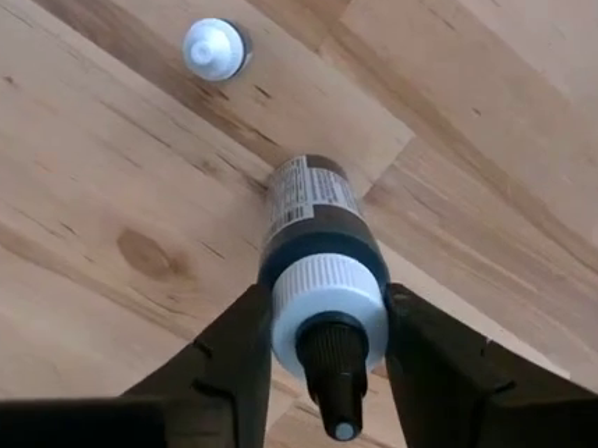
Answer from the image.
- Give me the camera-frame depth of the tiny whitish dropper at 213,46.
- ~12.3 cm
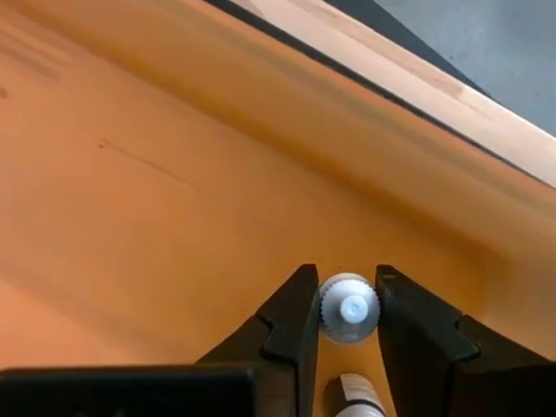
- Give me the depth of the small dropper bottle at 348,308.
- ~9.1 cm
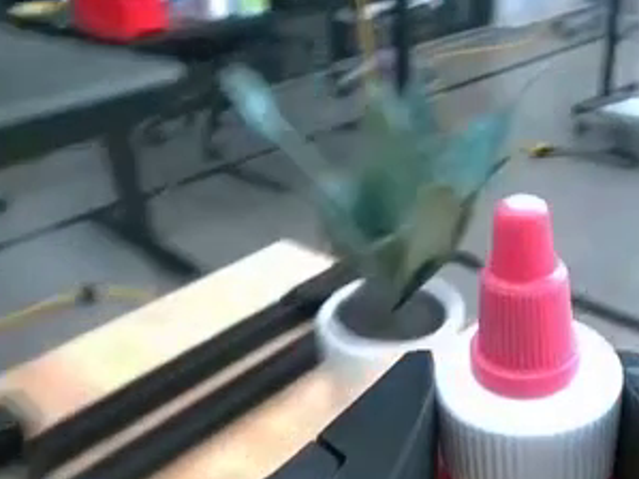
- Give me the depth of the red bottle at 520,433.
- ~8.1 cm
